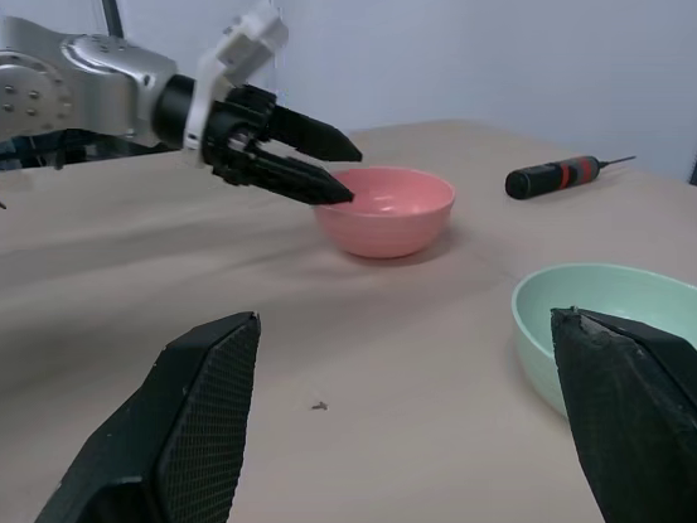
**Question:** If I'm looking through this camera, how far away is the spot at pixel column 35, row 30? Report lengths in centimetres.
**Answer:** 32 cm

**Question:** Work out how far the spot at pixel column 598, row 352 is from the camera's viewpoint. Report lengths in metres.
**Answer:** 0.08 m

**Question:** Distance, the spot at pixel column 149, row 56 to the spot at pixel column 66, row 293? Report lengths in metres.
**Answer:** 0.19 m

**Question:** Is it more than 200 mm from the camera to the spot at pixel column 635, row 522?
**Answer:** no

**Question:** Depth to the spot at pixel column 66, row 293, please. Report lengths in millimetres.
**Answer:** 382 mm

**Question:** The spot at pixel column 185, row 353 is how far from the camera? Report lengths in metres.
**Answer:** 0.08 m

